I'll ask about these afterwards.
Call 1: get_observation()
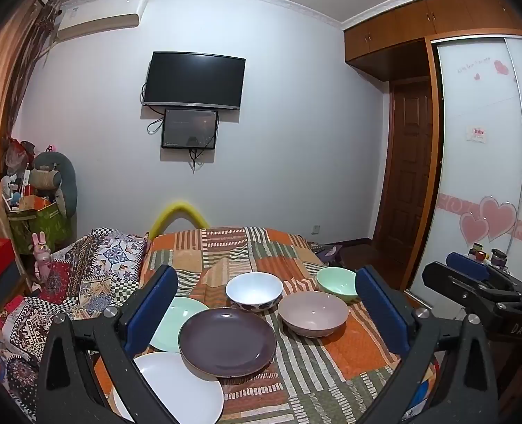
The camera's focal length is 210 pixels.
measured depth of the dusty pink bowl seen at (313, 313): 0.463 m
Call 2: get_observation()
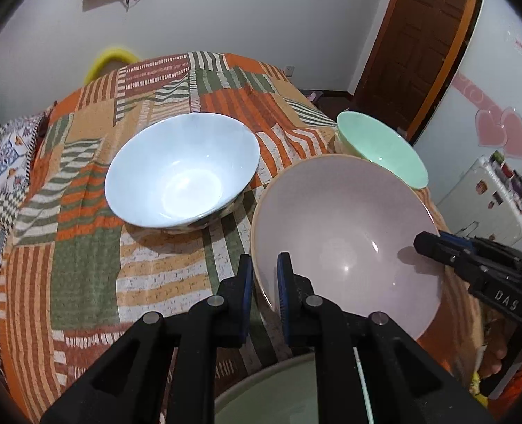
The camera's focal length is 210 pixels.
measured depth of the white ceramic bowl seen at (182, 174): 0.217 m
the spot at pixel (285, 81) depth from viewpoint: 0.519 m
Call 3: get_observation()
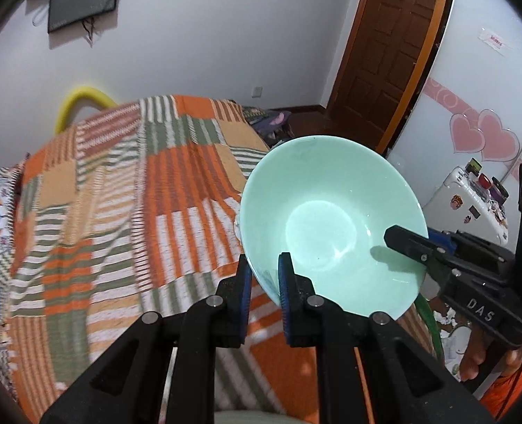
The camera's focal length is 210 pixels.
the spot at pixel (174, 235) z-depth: 0.261 m
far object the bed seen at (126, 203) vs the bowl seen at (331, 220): the bed
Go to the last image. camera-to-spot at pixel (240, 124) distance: 0.556 m
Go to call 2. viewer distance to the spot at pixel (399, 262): 0.156 m
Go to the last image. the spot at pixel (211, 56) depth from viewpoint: 1.083 m
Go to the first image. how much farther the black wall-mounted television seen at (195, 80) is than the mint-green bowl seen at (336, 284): 0.685 m
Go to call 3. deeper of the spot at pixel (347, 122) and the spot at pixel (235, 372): the spot at pixel (347, 122)
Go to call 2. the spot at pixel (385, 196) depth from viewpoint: 0.176 m
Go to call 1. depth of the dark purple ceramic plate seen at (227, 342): 0.366 m
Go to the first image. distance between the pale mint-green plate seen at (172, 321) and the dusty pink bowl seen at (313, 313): 0.339 m
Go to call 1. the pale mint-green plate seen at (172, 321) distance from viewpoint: 0.431 m
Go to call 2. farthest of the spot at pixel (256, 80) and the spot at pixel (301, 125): the spot at pixel (256, 80)
